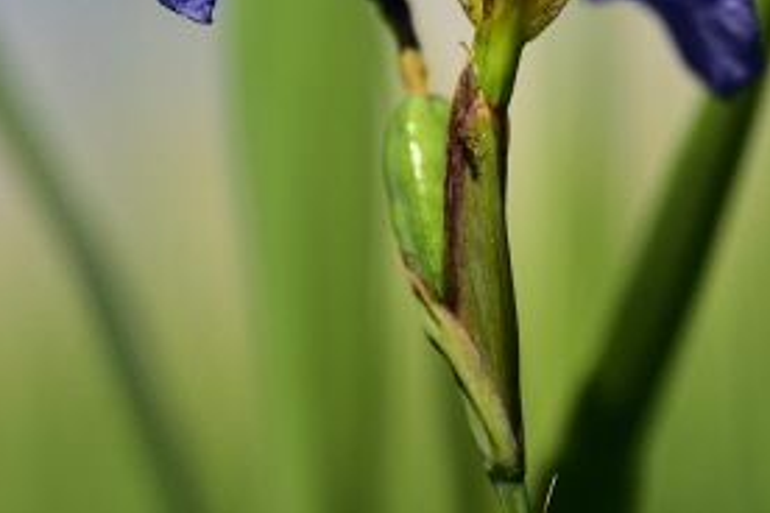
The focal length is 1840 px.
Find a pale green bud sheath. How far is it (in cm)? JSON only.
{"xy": [484, 271], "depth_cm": 24.0}
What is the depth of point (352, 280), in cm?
33.6
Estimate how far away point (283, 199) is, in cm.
33.3
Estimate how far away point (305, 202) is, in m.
0.33
